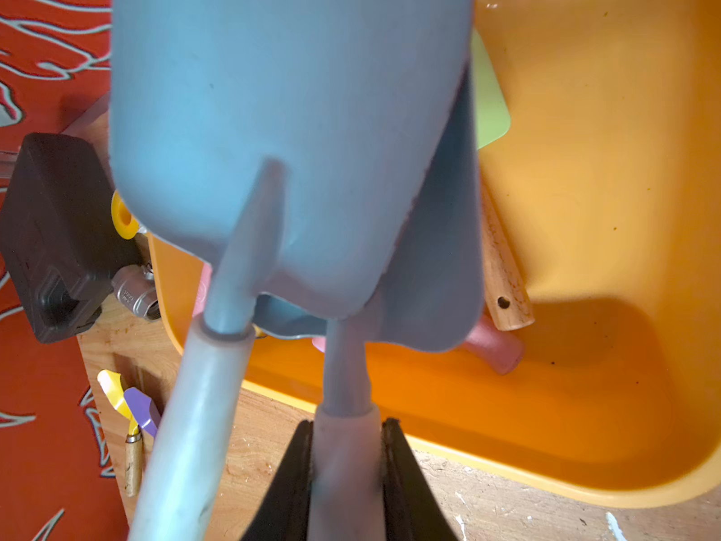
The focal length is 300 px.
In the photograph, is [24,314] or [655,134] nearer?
[655,134]

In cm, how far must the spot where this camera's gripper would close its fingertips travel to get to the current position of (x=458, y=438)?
9.7

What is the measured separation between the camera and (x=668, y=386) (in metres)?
0.15

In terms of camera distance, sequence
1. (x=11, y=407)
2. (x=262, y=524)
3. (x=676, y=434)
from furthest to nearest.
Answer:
(x=11, y=407), (x=676, y=434), (x=262, y=524)

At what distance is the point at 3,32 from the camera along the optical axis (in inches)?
10.70

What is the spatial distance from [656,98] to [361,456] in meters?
0.21

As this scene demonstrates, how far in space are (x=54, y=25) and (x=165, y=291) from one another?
27.1cm

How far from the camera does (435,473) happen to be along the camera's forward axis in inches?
9.97

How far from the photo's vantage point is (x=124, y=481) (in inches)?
21.21

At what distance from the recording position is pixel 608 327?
18.2cm

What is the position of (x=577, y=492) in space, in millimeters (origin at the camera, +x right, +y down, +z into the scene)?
(95, 91, 139)

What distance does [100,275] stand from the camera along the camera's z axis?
1.121 ft

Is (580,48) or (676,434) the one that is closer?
(676,434)

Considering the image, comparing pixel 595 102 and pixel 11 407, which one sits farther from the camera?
pixel 11 407

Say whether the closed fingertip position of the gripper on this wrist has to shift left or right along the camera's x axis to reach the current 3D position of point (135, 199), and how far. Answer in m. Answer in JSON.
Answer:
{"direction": "left", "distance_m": 0.057}

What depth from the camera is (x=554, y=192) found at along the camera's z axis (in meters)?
0.18

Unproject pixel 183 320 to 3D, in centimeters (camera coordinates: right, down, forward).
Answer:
(-16.1, 4.2, 26.8)

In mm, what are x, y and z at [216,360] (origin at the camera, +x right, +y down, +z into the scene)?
(-38, 22, 78)

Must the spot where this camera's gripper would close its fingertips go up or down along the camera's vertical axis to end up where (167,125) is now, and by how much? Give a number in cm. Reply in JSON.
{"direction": "up", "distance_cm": 8.2}

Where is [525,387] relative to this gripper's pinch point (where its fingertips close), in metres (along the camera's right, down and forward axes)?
(0.105, 0.019, 0.098)

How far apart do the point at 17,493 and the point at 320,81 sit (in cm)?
77.2

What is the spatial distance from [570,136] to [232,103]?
181 millimetres

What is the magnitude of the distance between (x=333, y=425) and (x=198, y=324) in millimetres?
44

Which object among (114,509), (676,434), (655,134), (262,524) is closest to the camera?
(262,524)

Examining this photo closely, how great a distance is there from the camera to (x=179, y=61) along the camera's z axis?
0.219 feet

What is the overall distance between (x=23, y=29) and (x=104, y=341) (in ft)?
1.30

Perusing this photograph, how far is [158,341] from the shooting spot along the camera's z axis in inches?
15.97
